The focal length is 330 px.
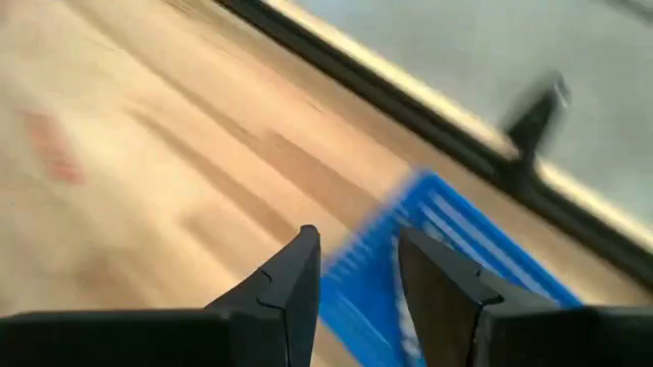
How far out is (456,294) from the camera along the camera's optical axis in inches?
2.62

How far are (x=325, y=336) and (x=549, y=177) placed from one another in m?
0.202

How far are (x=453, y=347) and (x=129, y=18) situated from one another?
0.405 meters

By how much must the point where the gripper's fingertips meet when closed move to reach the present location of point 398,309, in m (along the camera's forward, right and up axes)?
(0.131, 0.037, -0.073)

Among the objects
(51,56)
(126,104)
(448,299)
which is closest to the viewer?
(448,299)

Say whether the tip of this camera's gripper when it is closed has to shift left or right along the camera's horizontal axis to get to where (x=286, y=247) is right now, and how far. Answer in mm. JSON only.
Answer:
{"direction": "left", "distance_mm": 23}

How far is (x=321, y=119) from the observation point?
287mm

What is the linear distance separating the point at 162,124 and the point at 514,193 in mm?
300

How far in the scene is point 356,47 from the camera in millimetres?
286

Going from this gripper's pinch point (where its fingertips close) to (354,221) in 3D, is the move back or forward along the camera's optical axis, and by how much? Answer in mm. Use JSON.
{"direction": "forward", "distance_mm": 154}

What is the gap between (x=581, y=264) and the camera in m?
0.242

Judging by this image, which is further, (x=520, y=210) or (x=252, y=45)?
(x=252, y=45)

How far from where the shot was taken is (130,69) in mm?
316

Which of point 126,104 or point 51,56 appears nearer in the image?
point 126,104

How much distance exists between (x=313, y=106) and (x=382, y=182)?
0.298 feet

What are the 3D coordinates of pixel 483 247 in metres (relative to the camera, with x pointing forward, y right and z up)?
(0.218, 0.099, -0.043)

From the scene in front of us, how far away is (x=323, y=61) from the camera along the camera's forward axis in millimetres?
289

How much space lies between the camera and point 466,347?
6.3 cm

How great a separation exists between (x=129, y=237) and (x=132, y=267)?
0.084 ft

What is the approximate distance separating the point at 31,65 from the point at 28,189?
0.130 m

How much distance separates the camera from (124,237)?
0.273 meters

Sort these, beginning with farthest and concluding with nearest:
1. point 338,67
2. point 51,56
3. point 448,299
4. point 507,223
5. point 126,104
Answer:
point 51,56, point 126,104, point 338,67, point 507,223, point 448,299

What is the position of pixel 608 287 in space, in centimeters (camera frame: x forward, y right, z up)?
(23.7, 19.9, -7.6)

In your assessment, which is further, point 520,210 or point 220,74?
point 220,74

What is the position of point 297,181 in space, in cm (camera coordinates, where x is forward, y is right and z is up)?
(27.5, -3.0, 0.1)

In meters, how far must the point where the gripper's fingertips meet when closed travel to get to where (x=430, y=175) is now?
0.113

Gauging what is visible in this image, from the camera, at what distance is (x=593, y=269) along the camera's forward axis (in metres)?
0.241
